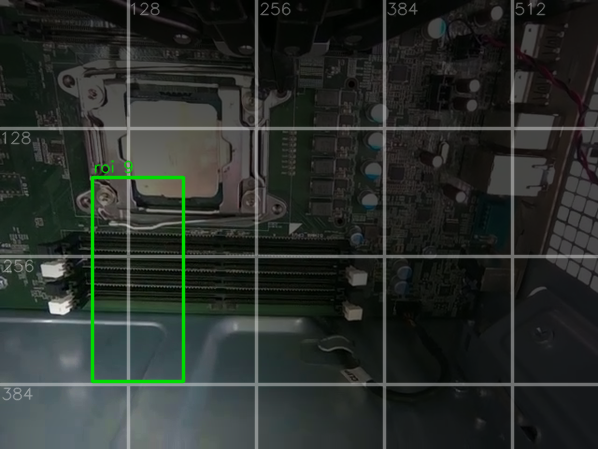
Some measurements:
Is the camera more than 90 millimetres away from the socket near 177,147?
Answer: Yes
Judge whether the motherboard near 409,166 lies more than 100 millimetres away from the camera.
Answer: Yes
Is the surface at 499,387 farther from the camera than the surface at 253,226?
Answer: No
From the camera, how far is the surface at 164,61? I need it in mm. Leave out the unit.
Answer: 162
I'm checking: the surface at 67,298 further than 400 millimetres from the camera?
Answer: No
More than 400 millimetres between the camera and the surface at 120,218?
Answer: No
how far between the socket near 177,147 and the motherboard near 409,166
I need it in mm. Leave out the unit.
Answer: 112
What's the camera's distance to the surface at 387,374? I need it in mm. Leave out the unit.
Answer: 173
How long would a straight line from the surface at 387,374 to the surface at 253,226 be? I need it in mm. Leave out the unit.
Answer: 96
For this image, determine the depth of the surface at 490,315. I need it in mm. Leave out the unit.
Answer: 196
